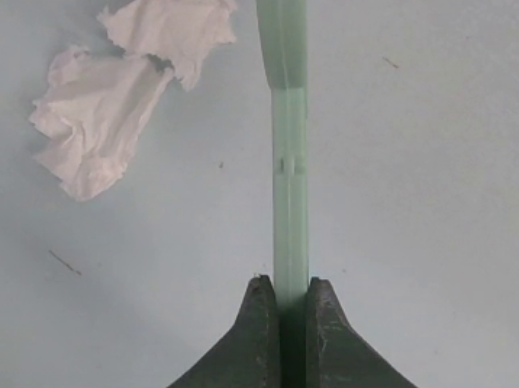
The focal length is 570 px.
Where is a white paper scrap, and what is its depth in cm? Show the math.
Location: (180, 18)
Edge pixels: (137, 54), (235, 4)
Size in pixels = sqrt((235 - 137)^2 + (54 - 4)^2) = 110 px
Physical size: about 6.2 cm
Depth = focal length * physical size / size in pixels = 570 * 6.2 / 110 = 32.1 cm
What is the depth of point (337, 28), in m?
0.32
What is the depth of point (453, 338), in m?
0.35
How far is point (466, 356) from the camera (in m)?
0.35
